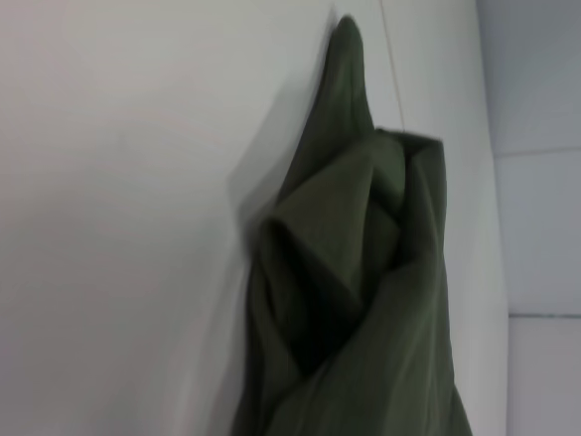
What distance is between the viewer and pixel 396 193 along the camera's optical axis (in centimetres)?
24.5

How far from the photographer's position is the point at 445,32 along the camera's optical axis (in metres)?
0.594

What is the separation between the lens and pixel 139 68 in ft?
0.458

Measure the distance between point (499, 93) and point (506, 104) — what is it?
0.023 meters

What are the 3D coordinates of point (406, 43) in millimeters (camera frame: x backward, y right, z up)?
(-422, 80, 121)

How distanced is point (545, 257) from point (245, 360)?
1093 millimetres

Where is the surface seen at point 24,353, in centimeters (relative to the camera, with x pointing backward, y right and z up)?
(-10.6, -4.6, -2.4)

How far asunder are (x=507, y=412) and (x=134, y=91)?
1136mm

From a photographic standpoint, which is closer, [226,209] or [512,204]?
[226,209]

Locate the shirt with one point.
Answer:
[366,303]

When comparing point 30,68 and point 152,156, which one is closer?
point 30,68

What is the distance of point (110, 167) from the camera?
12.9cm

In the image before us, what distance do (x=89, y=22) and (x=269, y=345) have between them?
10.6cm

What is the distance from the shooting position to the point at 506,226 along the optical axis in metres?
1.138

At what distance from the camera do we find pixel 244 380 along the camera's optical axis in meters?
0.181

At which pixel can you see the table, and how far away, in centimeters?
[119,223], 13.1 centimeters

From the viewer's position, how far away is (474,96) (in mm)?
814

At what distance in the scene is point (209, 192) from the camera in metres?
0.166

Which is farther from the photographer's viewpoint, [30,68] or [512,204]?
[512,204]
